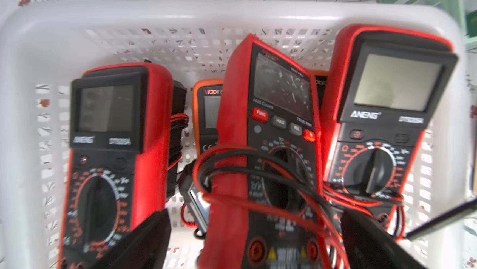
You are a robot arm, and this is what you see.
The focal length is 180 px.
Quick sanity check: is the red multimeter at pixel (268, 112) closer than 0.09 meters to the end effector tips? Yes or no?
yes
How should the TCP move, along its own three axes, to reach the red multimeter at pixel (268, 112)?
It's 1.1 centimeters right, 3.3 centimeters up and 5.1 centimeters forward.
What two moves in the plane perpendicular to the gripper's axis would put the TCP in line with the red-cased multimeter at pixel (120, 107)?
Move 10.1 centimeters left and 2.9 centimeters up.
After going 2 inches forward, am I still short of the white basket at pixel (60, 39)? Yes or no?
yes
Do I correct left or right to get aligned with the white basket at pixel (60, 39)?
Left for the white basket at pixel (60, 39).
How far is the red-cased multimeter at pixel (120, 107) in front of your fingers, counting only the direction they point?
About 6.6 centimeters.
